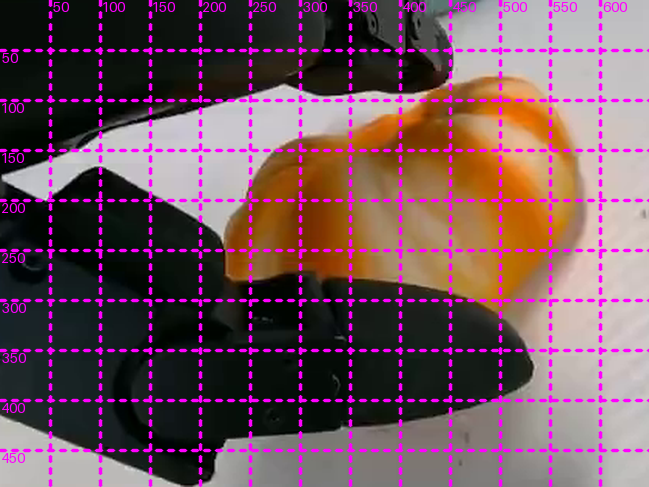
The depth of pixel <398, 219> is 0.143 m.
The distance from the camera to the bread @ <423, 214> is 0.145 m.
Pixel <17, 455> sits 0.234 m from the camera.
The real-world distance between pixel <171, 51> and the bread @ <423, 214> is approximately 0.089 m.
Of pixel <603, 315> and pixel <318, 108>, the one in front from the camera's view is pixel <603, 315>.
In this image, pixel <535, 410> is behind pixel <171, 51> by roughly 0.080 m.
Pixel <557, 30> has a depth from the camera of 0.227 m.
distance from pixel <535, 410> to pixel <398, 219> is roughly 0.057 m
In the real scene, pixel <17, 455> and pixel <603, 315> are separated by 0.213 m, point to point.
